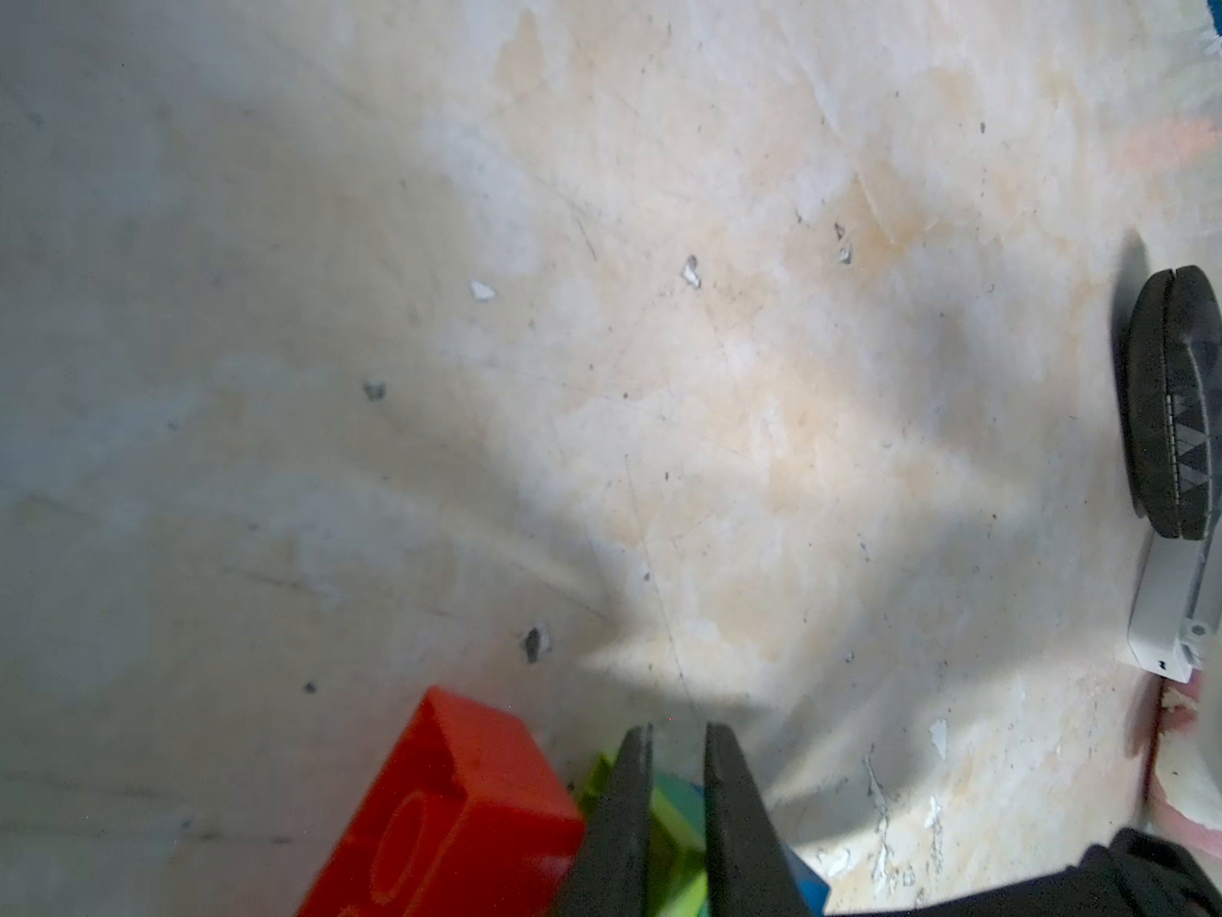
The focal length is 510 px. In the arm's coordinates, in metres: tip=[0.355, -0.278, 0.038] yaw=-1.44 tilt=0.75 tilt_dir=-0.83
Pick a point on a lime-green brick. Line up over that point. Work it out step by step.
Lime-green brick: at (675, 866)
Where the gripper would land: (627, 699)
Gap right in the picture: about -0.020 m (measured in the arm's xy plane; from this camera angle, the point appears right of the landing spot)
Gap up in the picture: about 0.007 m (measured in the arm's xy plane; from this camera angle, the point appears below the landing spot)
Picture right, in the arm's axes = (cos(yaw), sin(yaw)) = (cos(-1.44), sin(-1.44)) = (0.130, -0.991)
Picture up, in the arm's axes = (-sin(yaw), cos(yaw)) = (0.991, 0.130)
Move = gap right * picture right + gap up * picture up = -0.020 * (0.130, -0.991) + 0.007 * (0.991, 0.130) = (0.004, 0.021) m
Target = tip + move = (0.355, -0.278) + (0.004, 0.021) = (0.359, -0.257) m
Distance to move = sqrt(0.004^2 + 0.021^2) = 0.021 m
Lined up before the move (within 0.02 m)? 0.021 >= 0.02, so no
